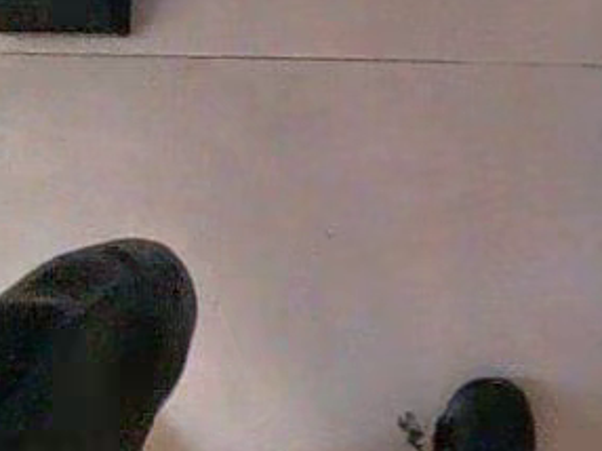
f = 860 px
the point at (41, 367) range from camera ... 74 millimetres
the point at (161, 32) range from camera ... 667 millimetres
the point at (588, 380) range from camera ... 578 millimetres
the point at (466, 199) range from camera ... 601 millimetres
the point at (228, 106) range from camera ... 652 millimetres
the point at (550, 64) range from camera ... 577 millimetres
